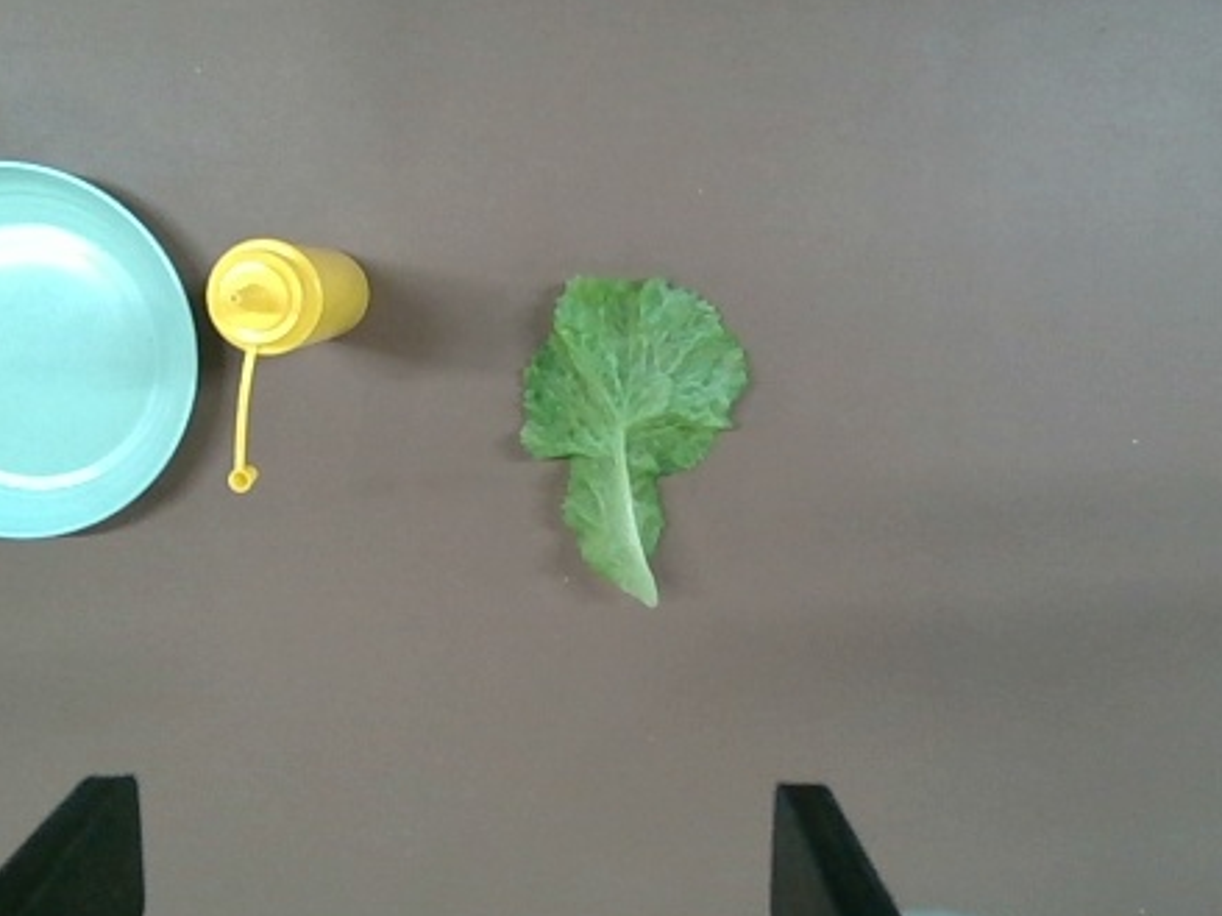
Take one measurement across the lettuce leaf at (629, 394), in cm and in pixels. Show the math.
Actual size: about 13.9 cm
Edges: (573, 528), (675, 286)
Apparent size = sqrt((675 - 573)^2 + (528 - 286)^2) = 263 px
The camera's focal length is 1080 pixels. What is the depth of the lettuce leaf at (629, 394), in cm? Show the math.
Depth = focal length * actual size / apparent size = 1080 * 13.9 / 263 = 57.1 cm
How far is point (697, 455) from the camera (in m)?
0.587
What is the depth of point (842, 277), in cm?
57.7
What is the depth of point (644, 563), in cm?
55.8
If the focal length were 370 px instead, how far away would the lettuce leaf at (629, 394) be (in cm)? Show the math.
Depth = focal length * actual size / apparent size = 370 * 13.9 / 263 = 19.6 cm
